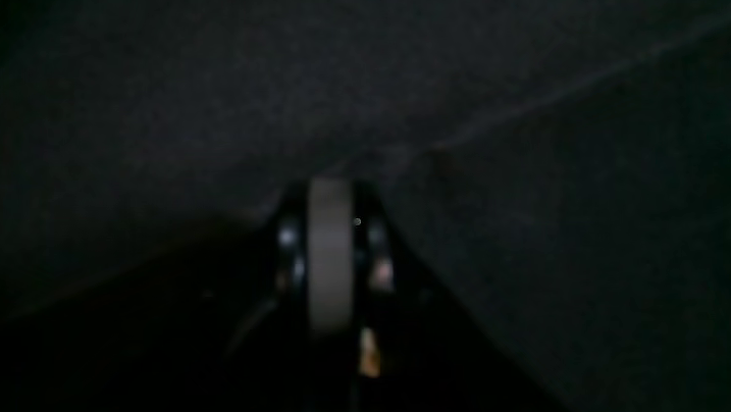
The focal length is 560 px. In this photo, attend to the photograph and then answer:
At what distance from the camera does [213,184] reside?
5.77 inches

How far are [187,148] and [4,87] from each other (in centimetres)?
5.2

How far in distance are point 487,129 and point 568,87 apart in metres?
0.020

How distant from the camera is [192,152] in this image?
0.145m

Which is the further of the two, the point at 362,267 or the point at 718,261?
the point at 718,261

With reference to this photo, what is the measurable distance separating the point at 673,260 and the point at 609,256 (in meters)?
0.016

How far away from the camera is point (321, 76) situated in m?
0.139

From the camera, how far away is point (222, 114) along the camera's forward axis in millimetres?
142

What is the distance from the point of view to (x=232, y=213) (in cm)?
14.8

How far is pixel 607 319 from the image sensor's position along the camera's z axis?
0.151 meters

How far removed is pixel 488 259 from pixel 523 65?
49 millimetres

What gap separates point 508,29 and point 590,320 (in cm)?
7.8

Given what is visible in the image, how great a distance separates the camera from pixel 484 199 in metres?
0.144

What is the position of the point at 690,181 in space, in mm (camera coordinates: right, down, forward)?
(79, -6, 142)

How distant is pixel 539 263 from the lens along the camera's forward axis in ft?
0.485

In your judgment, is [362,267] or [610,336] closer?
[362,267]

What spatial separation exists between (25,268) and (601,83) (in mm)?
163

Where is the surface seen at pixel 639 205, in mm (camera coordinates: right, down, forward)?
(68, 0, 143)

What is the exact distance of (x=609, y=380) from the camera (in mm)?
155

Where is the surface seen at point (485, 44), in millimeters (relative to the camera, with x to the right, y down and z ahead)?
(28, -38, 136)
